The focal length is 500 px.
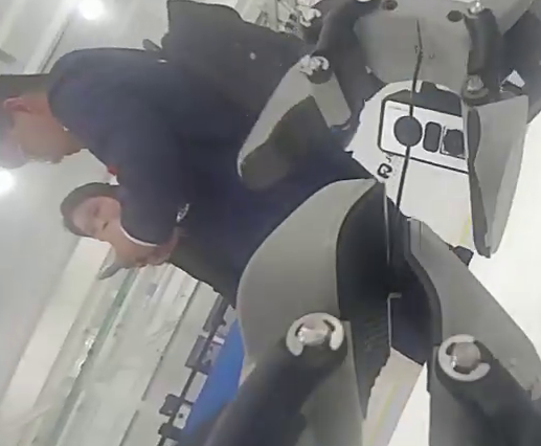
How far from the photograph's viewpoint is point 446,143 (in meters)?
0.272

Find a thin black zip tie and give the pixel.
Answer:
[406,161]

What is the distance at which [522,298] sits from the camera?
43.4 centimetres

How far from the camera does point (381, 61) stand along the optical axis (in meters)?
0.200

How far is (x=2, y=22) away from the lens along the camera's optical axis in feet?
14.656

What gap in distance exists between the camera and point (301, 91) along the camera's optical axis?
0.652 feet

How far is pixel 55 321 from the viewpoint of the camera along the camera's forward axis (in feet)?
17.941

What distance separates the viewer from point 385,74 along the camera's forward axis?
202mm

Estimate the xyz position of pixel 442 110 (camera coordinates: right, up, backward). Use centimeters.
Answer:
(9.5, 6.4, -27.1)

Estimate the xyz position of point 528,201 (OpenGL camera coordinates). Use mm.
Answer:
(287, 25, -517)

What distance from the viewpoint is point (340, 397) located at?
8.7cm
